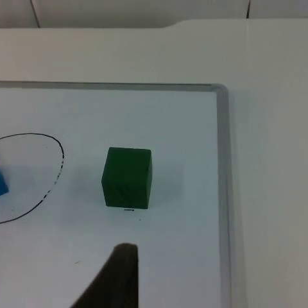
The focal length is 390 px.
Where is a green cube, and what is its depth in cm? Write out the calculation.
Position in the image: (127, 178)
Opposite edges: (125, 208), (128, 147)
Apparent span = √((128 - 125)² + (208 - 147)²) = 61 px
Physical span ≈ 7.0 cm
Depth = focal length × physical span / apparent span = 390 × 7.0 / 61 = 44.8 cm
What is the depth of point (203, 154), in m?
0.495
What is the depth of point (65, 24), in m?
0.756
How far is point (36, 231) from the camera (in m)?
0.435
